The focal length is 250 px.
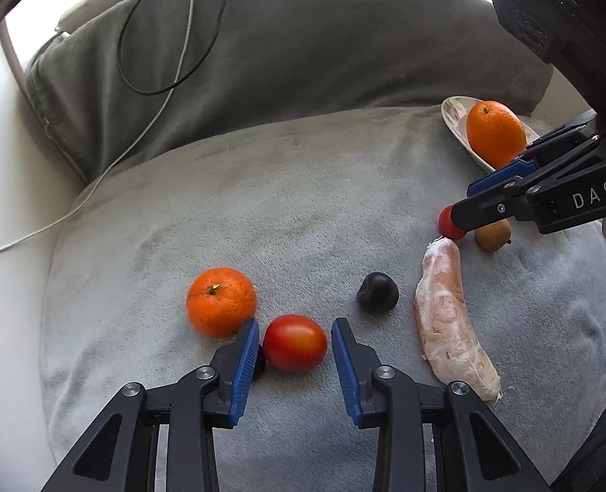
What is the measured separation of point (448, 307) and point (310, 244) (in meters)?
0.095

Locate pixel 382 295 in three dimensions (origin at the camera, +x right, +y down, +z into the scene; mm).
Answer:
(44, 27, 132)

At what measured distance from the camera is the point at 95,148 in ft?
0.721

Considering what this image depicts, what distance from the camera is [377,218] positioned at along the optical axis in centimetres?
17.5

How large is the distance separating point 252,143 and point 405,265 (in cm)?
17.6

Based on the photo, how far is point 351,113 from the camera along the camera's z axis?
25.1cm

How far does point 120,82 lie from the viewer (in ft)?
0.563

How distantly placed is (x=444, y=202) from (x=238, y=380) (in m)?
0.191

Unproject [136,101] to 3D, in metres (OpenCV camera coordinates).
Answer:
(-0.182, -0.165, 0.202)

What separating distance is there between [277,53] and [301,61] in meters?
0.028

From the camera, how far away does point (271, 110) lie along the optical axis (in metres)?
0.265

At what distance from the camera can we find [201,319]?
0.392ft

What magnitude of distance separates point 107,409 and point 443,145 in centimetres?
31.1

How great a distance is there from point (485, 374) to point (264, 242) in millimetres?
162

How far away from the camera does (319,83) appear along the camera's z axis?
255 millimetres

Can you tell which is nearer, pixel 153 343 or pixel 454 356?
pixel 454 356

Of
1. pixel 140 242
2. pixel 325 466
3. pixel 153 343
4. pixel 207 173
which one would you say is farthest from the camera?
pixel 207 173

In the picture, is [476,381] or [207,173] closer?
[476,381]

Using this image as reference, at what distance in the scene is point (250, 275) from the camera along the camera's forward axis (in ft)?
0.522

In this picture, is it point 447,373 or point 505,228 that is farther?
point 505,228

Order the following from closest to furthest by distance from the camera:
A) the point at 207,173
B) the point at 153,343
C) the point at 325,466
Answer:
the point at 325,466
the point at 153,343
the point at 207,173

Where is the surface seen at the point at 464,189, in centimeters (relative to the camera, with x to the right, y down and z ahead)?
(14.4, -5.2, 18.9)

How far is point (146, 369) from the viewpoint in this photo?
0.409ft
